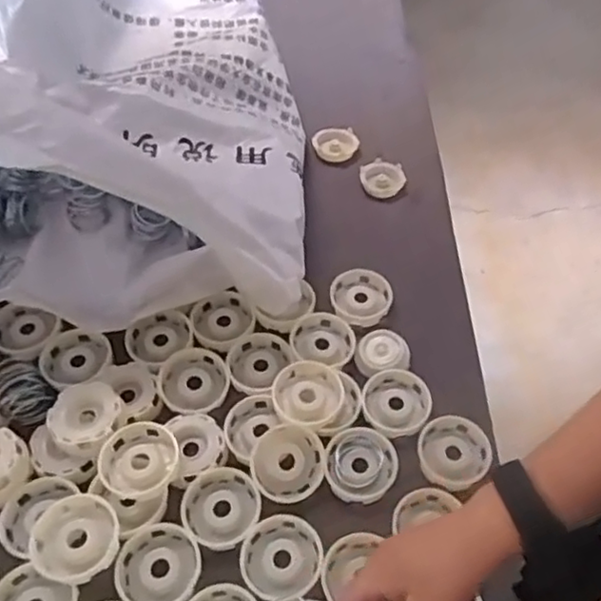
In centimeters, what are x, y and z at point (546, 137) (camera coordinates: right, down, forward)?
(78.9, -52.4, 198.2)

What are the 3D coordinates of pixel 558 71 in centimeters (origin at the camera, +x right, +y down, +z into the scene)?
(91.7, -81.3, 218.6)

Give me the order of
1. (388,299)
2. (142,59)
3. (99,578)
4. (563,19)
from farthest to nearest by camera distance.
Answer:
(563,19), (142,59), (388,299), (99,578)

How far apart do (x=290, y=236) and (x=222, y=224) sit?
0.309 feet

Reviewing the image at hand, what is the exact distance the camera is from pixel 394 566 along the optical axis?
41.6 cm

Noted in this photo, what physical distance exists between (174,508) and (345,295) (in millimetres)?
278

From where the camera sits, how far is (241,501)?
1.843 ft

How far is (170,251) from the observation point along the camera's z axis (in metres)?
0.73

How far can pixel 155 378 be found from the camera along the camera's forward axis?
62.2 cm

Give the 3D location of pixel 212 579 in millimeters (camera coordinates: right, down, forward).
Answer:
(-71, 226, 525)

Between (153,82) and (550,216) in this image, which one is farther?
(550,216)

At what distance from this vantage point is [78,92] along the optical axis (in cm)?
68.9

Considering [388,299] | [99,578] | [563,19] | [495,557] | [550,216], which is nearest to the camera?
[495,557]

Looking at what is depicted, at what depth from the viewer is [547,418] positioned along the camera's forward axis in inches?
54.13

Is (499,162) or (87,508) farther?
(499,162)

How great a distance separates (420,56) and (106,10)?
157.1cm

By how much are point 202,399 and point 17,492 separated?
0.559ft

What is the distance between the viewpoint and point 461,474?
22.29 inches

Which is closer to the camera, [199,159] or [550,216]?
[199,159]

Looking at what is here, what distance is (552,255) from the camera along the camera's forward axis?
5.408ft

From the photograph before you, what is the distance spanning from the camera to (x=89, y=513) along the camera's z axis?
0.54m

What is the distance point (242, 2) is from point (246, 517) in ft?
2.08

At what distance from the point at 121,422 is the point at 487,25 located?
2198mm
